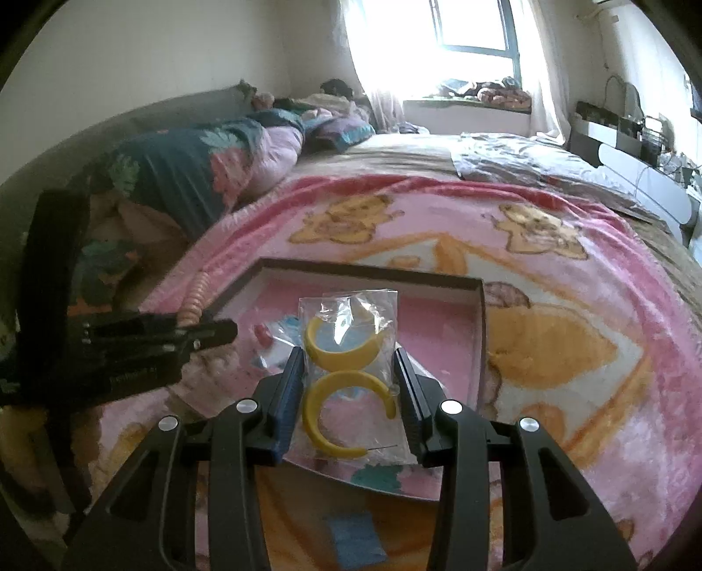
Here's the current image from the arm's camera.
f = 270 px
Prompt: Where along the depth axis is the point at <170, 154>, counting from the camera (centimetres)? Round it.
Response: 42 centimetres.

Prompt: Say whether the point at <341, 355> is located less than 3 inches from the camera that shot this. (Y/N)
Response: N.

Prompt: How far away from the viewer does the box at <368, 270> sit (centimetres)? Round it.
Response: 32 centimetres.

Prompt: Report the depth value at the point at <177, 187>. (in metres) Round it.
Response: 0.44 metres.

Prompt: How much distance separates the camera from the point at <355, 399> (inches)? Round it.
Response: 4 inches.

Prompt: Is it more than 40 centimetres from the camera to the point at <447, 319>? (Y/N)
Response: N.

